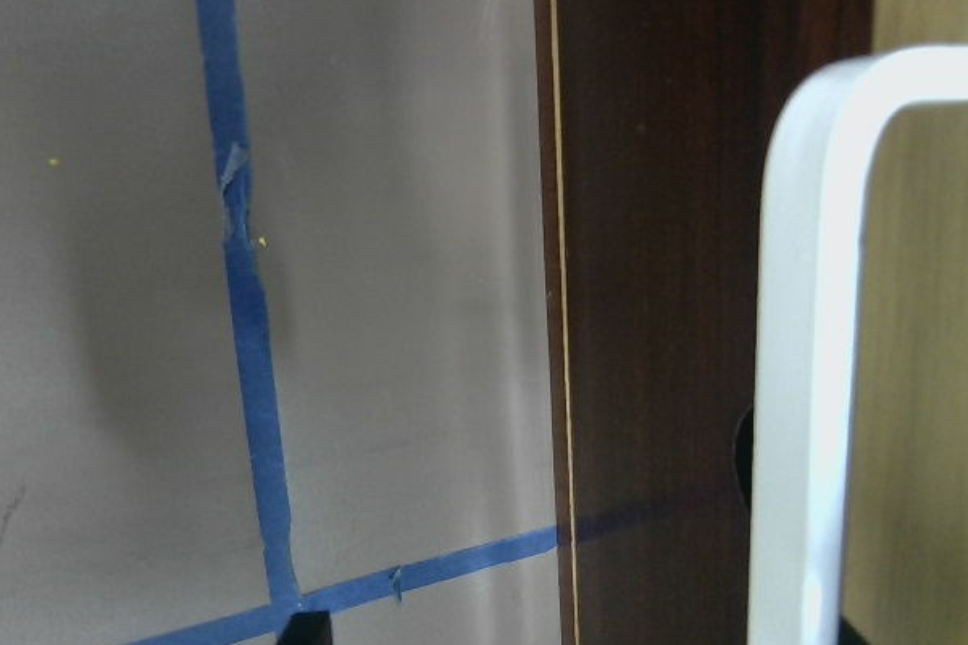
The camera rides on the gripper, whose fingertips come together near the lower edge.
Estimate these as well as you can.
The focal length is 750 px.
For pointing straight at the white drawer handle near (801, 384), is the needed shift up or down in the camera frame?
up
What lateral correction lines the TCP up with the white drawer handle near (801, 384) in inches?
right by 1.4
